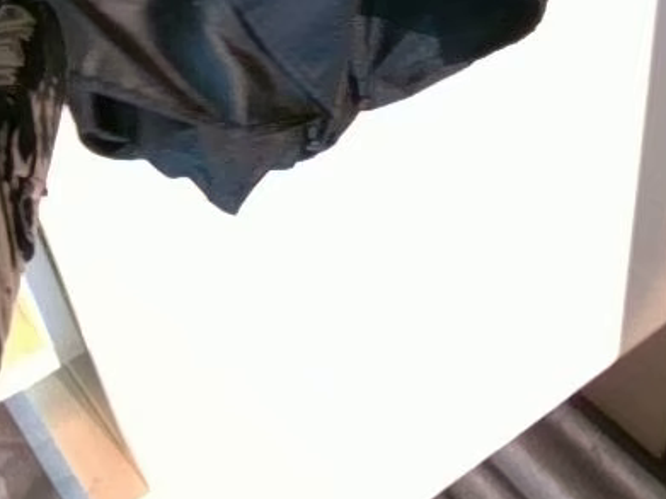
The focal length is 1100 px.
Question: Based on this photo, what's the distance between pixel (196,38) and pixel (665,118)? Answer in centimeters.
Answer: 34.5

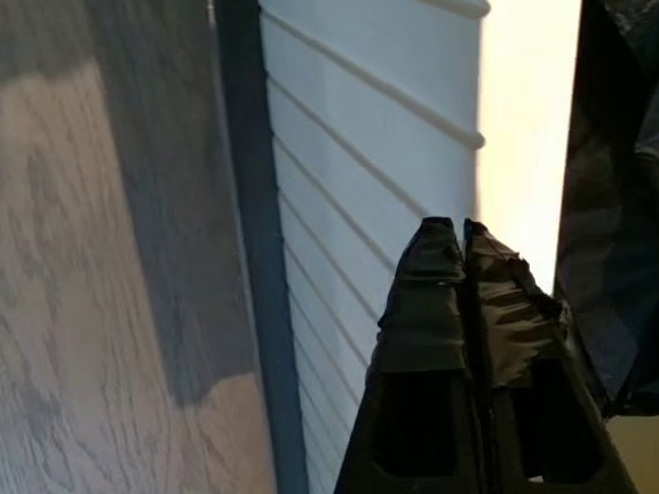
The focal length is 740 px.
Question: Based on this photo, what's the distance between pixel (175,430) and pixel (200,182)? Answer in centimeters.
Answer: 22.3

